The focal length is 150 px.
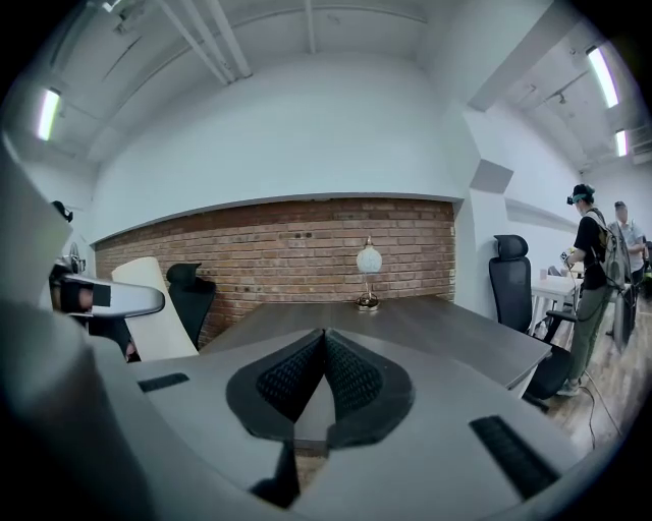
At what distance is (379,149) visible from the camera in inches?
29.12

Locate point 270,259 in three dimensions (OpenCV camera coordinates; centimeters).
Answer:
(-33.6, 1.0, 89.5)

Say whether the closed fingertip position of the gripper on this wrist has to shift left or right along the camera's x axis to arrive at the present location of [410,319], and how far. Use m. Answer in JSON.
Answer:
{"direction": "right", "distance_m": 0.365}

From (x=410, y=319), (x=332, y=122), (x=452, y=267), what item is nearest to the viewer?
(x=410, y=319)

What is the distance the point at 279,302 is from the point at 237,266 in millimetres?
357

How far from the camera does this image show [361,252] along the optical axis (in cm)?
71.3

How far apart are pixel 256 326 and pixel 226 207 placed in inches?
28.30

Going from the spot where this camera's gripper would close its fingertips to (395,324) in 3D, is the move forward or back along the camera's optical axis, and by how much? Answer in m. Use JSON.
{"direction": "forward", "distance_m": 0.458}

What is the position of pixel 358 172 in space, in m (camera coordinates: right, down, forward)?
(0.168, -0.456, 0.745)

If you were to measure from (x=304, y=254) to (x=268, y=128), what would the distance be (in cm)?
83.0

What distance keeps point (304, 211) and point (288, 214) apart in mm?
94

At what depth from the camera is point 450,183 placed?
0.729 metres

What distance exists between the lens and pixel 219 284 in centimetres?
91.0

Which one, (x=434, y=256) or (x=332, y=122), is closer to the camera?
(x=332, y=122)

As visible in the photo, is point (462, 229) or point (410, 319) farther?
point (462, 229)

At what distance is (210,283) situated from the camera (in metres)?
0.802

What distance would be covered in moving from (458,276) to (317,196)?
1027mm

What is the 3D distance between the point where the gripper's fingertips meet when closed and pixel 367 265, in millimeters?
601

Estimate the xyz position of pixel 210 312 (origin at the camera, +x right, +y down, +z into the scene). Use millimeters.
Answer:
(-831, 392, 918)

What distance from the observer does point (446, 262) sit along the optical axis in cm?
86.2

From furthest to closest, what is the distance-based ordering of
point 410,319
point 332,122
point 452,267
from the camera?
point 452,267 → point 332,122 → point 410,319

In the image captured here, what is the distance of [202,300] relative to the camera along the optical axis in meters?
0.740

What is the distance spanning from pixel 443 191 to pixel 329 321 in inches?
37.28

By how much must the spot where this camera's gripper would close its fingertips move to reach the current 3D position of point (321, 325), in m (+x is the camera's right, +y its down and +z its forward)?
(-0.014, 0.220, 0.493)

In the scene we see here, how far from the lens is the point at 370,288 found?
88.1 centimetres

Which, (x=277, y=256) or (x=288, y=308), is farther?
(x=277, y=256)

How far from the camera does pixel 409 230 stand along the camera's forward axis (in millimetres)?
867
